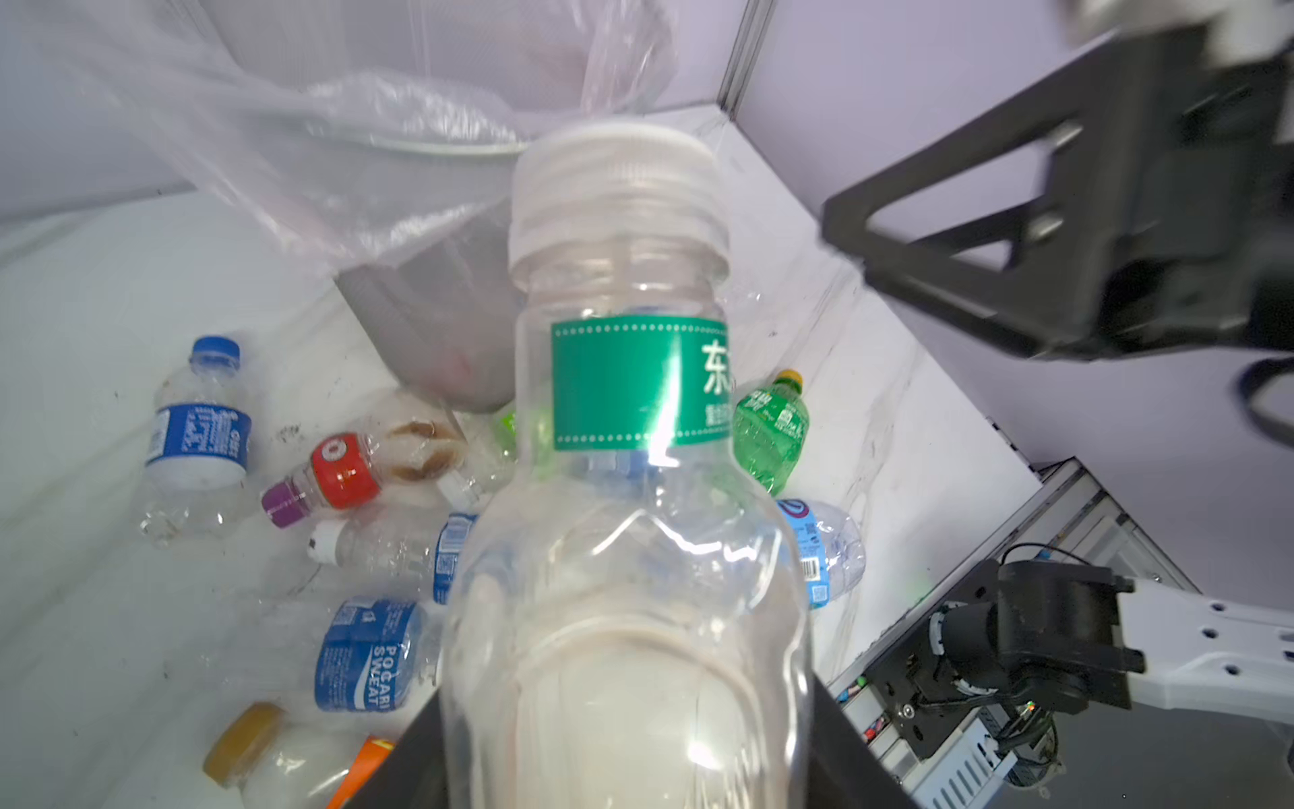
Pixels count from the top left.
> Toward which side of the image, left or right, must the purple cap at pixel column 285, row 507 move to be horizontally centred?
Right
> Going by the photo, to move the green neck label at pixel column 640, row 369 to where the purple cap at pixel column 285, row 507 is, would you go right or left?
Left
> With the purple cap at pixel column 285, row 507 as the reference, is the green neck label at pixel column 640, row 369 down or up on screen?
Up
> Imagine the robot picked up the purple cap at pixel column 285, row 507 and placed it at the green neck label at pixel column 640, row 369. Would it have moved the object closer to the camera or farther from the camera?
Closer
